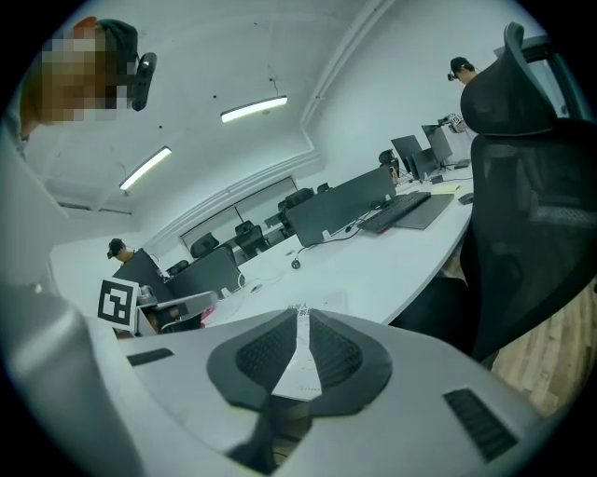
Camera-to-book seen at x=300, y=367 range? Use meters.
About 0.21 m
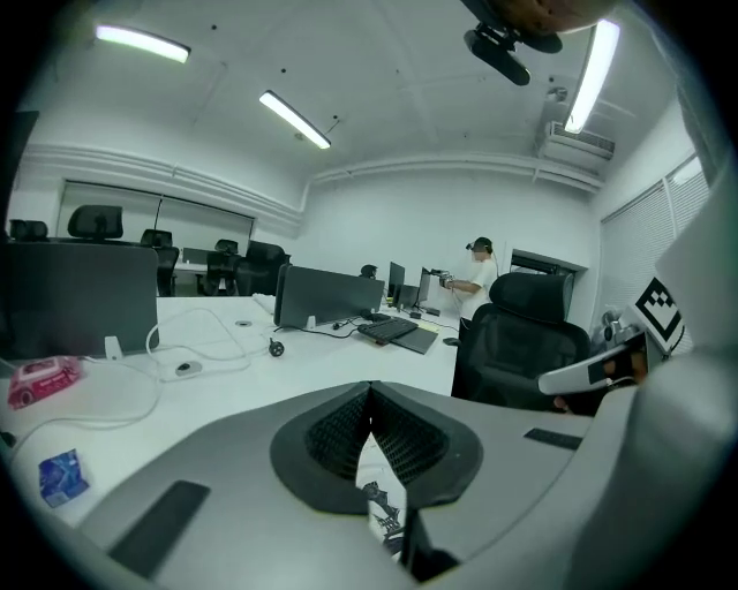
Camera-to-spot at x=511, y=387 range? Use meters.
About 0.40 m
